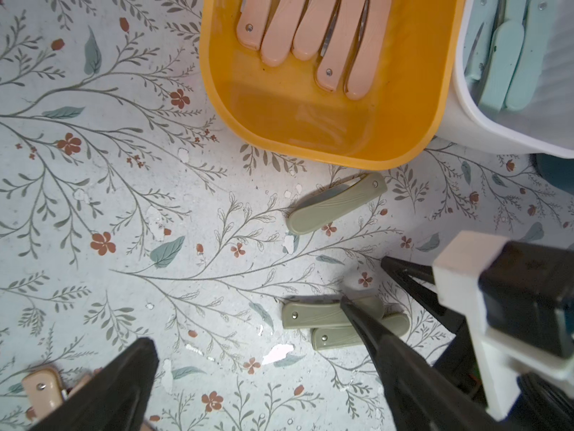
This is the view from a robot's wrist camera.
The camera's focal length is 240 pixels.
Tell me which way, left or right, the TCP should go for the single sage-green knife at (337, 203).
Right

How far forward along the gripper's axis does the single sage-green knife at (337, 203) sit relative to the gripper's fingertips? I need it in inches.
About 5.4 in

